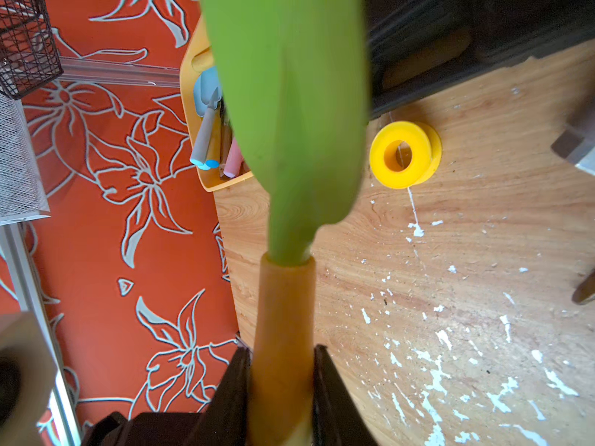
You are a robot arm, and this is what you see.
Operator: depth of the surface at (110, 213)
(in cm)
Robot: 58.6 cm.
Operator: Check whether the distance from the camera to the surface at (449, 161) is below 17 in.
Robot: Yes.
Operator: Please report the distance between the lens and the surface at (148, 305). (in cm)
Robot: 64.2 cm.
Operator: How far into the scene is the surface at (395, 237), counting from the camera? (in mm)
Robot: 289 mm.
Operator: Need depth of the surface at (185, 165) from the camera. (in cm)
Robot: 69.5 cm.
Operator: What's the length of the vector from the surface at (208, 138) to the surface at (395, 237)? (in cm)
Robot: 36.4 cm.
